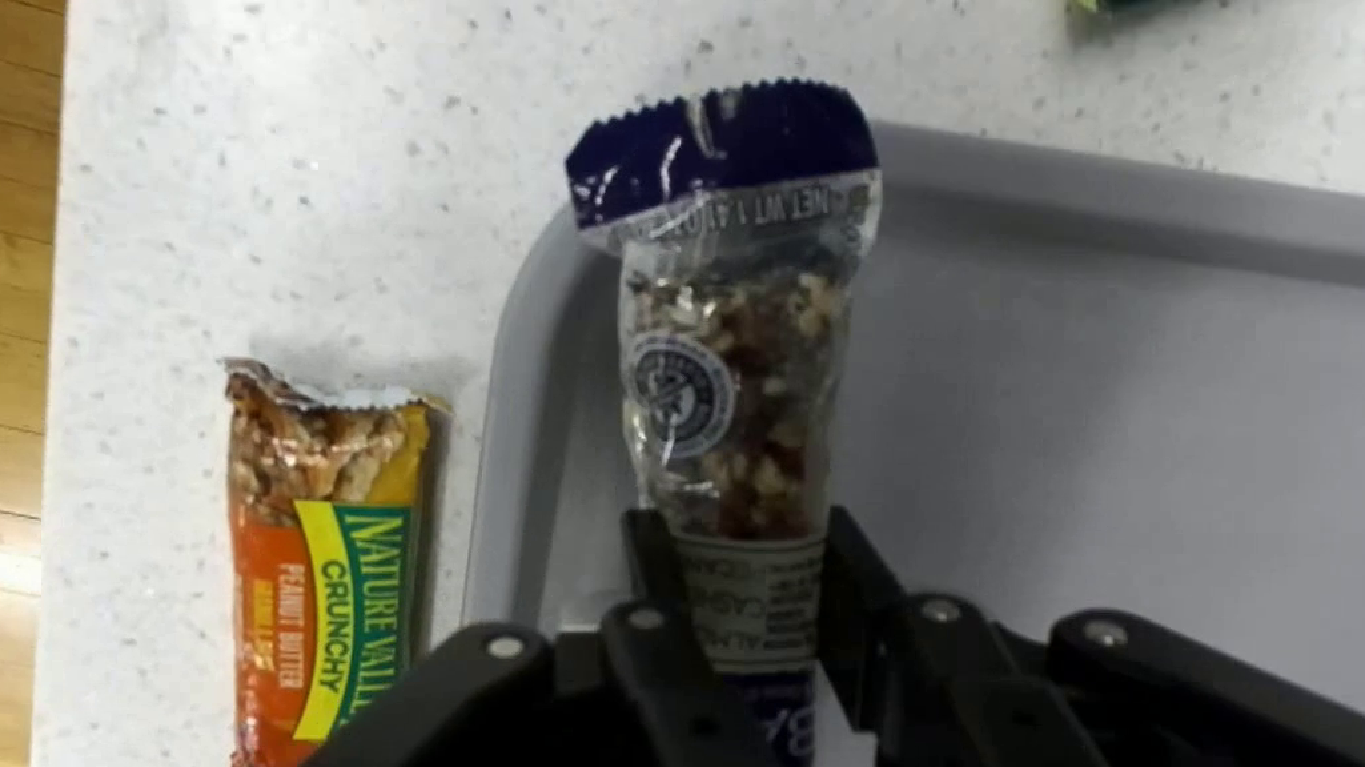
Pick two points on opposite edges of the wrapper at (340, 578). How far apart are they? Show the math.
Actual size ≈ 3.9 cm
Edges: (236, 579), (416, 578)
Size in pixels = √((416 - 236)² + (579 - 578)²) = 180 px
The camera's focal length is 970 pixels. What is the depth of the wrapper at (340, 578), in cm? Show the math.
Depth = focal length × actual size / size in pixels = 970 × 3.9 / 180 = 21.0 cm
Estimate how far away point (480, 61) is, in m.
0.19
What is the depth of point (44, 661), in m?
0.25
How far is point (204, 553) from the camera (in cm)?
24.1
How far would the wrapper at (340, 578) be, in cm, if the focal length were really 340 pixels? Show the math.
Depth = focal length × actual size / size in pixels = 340 × 3.9 / 180 = 7.4 cm
